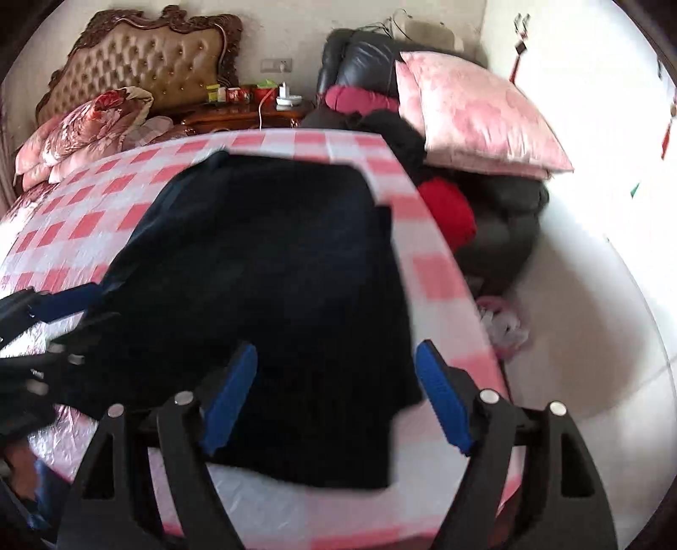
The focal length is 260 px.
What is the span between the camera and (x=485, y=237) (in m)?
0.69

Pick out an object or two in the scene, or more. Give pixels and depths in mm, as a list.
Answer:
- glossy pink-and-white checked plastic-covered table (431, 270): 239 mm

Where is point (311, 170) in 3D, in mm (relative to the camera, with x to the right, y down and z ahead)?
(-25, -105, 237)

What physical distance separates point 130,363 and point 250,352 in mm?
80

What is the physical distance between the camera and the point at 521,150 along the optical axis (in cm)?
54.9

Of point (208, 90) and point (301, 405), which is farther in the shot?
point (208, 90)

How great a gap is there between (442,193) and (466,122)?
0.760 feet

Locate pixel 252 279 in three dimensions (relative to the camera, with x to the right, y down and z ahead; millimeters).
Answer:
(-53, 0, 158)

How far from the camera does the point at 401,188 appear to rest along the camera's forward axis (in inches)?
13.25

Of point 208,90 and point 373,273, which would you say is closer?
point 373,273

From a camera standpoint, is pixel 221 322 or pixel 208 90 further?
pixel 208 90

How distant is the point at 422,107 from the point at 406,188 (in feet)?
1.70

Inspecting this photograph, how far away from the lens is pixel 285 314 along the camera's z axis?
14.2cm

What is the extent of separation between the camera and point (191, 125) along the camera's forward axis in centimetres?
88.5

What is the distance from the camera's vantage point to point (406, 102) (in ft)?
2.40

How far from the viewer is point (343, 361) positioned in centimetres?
12.7

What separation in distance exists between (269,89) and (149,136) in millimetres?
694

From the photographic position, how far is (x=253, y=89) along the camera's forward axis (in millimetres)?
979
